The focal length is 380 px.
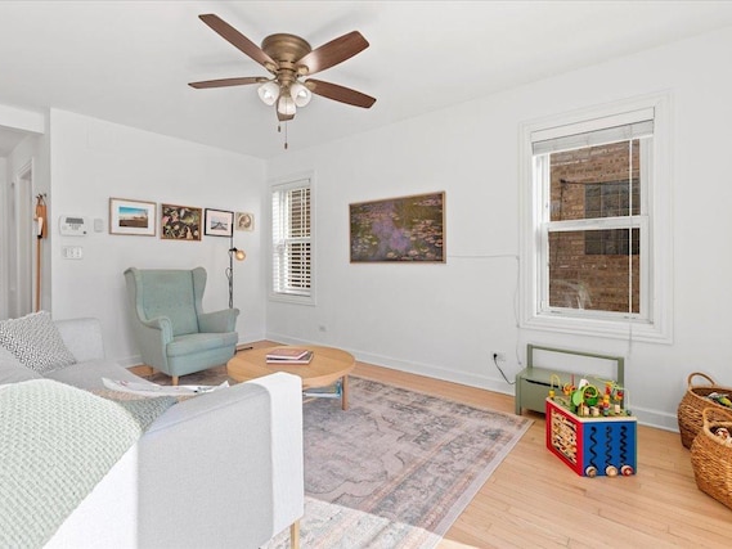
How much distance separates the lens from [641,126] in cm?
268

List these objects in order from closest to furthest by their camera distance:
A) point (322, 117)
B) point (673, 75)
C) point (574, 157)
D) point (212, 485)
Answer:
point (212, 485), point (673, 75), point (574, 157), point (322, 117)

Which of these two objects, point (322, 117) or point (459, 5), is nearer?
point (459, 5)

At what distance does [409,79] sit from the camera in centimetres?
294

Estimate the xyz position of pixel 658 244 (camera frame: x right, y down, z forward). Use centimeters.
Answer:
(193, -20, 261)

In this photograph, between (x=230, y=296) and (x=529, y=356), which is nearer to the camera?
(x=529, y=356)

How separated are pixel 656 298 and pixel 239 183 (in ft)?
14.6

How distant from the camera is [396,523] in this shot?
5.36ft

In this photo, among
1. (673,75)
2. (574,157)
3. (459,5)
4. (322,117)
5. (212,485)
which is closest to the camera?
(212,485)

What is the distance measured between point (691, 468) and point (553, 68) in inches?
106

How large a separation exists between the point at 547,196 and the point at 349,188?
202 cm

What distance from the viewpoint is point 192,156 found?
4.40 metres

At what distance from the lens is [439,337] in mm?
3593

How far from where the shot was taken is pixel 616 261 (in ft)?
9.39

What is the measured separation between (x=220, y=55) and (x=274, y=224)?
8.77 ft

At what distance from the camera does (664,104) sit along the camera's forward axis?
2559 mm

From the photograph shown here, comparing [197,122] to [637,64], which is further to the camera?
[197,122]

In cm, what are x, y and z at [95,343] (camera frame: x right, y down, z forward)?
(-182, 47, 248)

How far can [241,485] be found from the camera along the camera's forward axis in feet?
3.66

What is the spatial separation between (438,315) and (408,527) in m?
2.16

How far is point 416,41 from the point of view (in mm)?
2443

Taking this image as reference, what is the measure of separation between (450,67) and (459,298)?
1866mm

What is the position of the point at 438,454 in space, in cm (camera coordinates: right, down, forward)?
(41, 104, 222)
